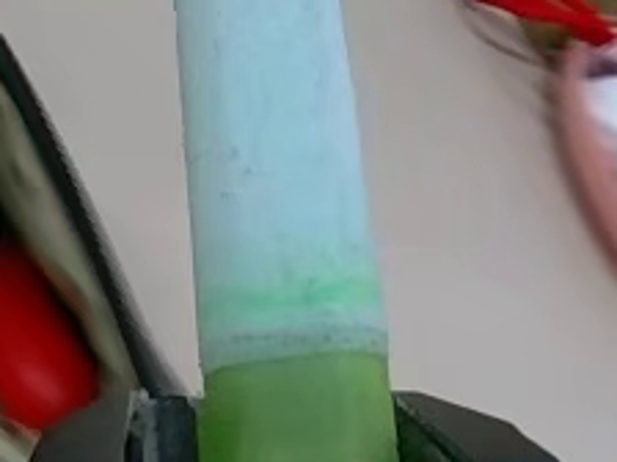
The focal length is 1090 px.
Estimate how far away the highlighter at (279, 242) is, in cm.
9.3
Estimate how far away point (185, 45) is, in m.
0.103
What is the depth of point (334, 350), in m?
0.089
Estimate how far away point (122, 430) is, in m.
0.085
